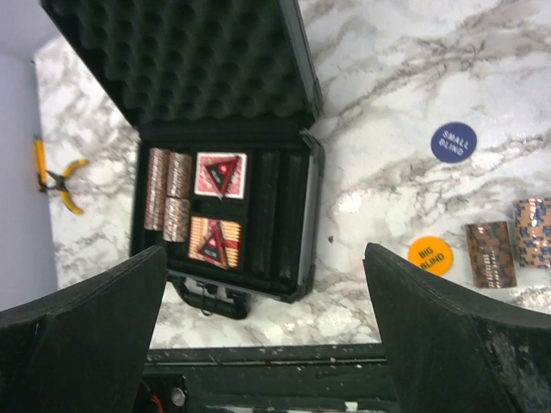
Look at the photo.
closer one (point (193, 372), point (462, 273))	Point (462, 273)
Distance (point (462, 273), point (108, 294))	392 mm
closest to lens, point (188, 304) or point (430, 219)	Point (430, 219)
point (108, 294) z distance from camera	98 mm
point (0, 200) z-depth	731 mm
